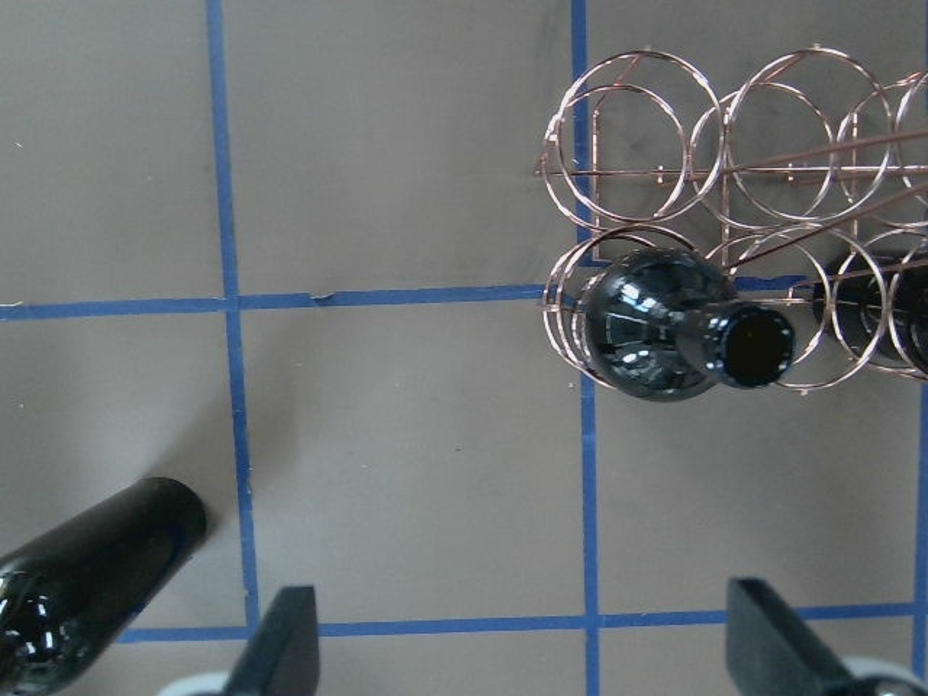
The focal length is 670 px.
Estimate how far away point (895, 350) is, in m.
0.356
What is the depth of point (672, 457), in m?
0.471
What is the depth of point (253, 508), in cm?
47.7
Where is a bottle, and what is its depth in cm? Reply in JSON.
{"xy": [711, 332], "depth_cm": 21.6}
